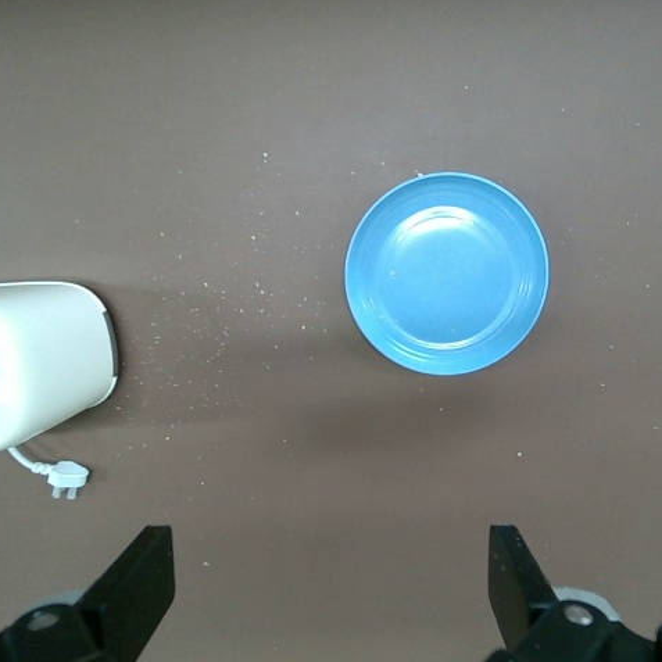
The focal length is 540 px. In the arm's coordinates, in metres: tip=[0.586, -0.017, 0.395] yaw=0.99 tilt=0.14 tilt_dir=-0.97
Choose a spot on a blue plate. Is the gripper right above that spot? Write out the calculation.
Blue plate: pixel (447, 272)
Where the gripper would land: (377, 314)
Gap right in the picture ≈ 0.071 m
Gap up in the picture ≈ 0.041 m
Picture right, in the arm's axes = (cos(yaw), sin(yaw)) = (cos(0.99), sin(0.99)) = (0.549, 0.836)
Picture up, in the arm's axes = (-sin(yaw), cos(yaw)) = (-0.836, 0.549)
Move = gap right · picture right + gap up · picture up = 0.071 · (0.549, 0.836) + 0.041 · (-0.836, 0.549) = (0.005, 0.082) m
Goal = tip + move = (0.586, -0.017) + (0.005, 0.082) = (0.591, 0.065) m
Distance to move = √(0.005² + 0.082²) = 0.082 m
Lined up (within 0.02 m)? 0.082 ≥ 0.02, so no
